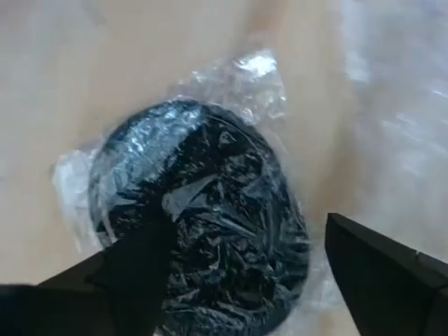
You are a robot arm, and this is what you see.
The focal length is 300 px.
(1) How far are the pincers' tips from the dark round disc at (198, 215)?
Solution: 0.7 inches
